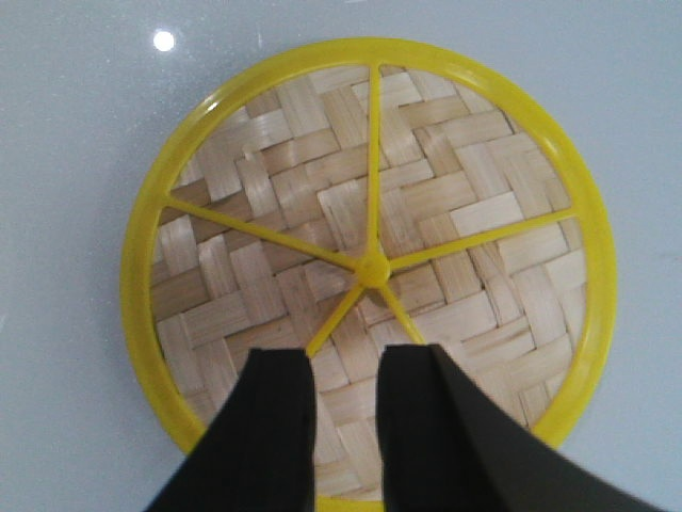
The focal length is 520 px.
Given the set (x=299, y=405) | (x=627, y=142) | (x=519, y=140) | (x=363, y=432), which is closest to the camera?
(x=299, y=405)

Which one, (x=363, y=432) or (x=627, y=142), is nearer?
(x=363, y=432)

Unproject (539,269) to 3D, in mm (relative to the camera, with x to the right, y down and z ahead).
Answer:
(87, 11, 226)

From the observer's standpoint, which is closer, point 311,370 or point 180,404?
point 311,370

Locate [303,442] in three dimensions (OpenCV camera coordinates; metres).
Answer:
(-0.005, 0.032, 0.084)

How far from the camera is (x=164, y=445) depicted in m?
0.241

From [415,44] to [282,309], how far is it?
5.34 inches

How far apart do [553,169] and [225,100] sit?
15.0 cm

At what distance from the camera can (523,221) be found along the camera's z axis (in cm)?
22.7

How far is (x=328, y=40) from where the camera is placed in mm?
262

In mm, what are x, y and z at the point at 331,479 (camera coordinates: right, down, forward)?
(-2, 98, 220)

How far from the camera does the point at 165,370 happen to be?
0.225m

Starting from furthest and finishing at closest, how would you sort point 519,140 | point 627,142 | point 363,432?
point 627,142
point 519,140
point 363,432

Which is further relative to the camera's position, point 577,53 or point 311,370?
point 577,53

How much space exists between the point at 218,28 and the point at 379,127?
0.102m

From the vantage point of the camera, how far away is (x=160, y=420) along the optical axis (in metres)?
0.226

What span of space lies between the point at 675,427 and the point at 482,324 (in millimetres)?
117

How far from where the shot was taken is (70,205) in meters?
0.252

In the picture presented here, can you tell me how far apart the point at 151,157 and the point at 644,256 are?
24.4 cm

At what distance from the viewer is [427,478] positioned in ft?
0.257

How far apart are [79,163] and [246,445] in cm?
21.8

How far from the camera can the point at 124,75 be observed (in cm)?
25.9

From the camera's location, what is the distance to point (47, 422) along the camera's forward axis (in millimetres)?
241
